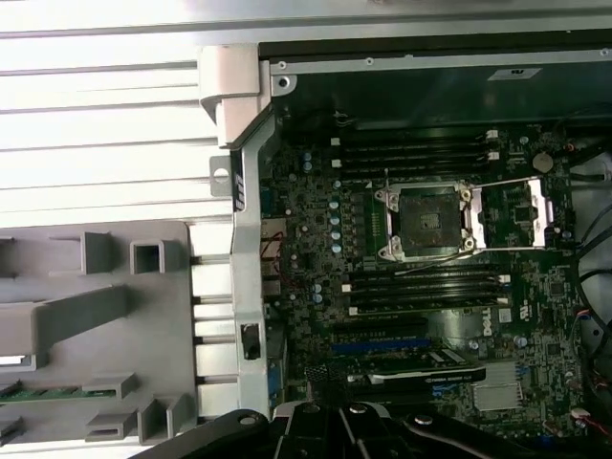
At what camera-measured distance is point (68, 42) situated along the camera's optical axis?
1.256 feet

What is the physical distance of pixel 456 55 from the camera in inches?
8.48

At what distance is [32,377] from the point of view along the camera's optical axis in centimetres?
36.6

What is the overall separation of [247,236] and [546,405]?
13.57 inches

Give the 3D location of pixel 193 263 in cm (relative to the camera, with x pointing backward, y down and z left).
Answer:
(-38.0, 3.0, 11.1)

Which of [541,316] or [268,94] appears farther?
[541,316]

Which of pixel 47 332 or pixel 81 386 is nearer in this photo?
pixel 47 332

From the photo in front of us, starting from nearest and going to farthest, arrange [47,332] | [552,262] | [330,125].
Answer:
1. [47,332]
2. [330,125]
3. [552,262]

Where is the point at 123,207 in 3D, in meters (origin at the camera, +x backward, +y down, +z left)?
(-0.379, -0.026, 0.181)

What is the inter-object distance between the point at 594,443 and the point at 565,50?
0.359 m

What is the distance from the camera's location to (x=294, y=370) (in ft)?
1.167

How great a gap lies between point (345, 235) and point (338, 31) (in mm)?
214

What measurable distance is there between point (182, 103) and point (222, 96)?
0.193m

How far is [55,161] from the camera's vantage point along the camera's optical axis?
379 mm

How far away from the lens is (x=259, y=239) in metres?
0.217

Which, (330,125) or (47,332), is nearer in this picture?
(47,332)

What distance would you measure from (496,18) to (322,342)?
38.0 centimetres

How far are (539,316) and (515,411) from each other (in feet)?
0.310

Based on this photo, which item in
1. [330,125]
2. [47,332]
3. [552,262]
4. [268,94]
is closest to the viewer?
[268,94]

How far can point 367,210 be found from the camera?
14.26 inches

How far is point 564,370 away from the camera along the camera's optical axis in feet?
1.191

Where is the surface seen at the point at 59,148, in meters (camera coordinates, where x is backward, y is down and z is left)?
(-0.379, -0.086, 0.247)

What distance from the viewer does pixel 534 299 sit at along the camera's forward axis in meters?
0.364
